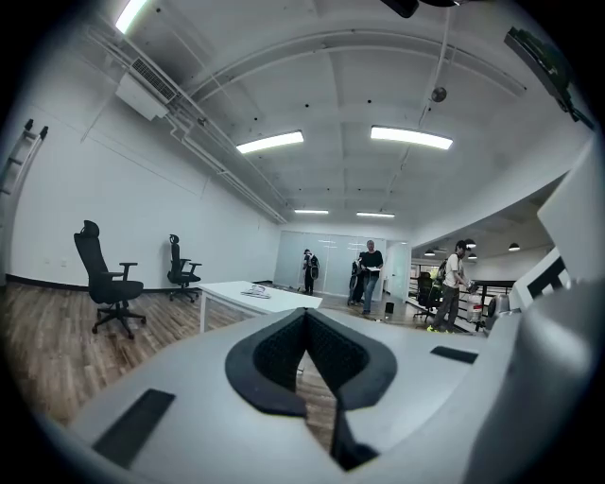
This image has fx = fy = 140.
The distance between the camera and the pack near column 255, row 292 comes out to 3 ft.
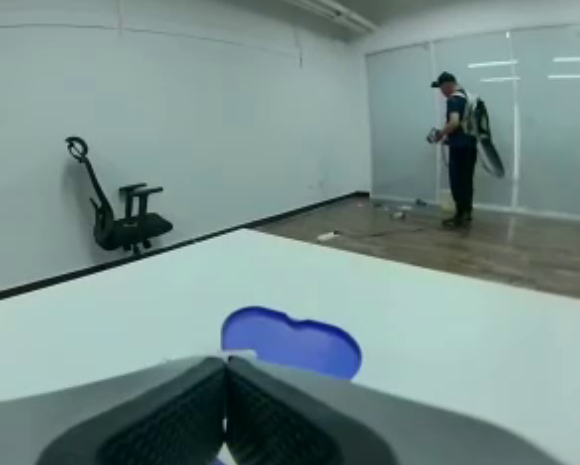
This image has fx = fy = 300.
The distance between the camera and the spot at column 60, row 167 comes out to 6 ft.
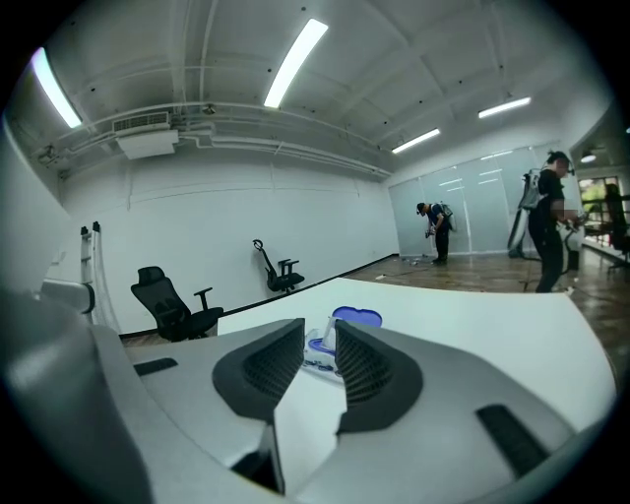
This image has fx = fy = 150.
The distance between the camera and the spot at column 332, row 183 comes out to 11 ft.
